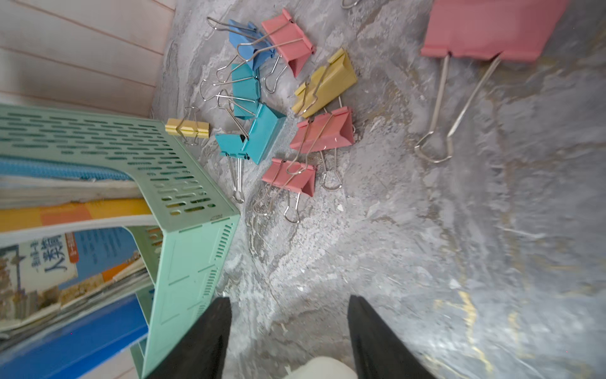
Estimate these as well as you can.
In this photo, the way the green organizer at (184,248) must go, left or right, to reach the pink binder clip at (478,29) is right.
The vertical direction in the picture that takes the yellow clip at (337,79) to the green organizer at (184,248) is down.
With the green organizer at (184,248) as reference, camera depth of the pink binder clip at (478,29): closer.
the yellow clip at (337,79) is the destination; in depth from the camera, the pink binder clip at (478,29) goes farther
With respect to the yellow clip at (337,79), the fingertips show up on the left side of the frame.
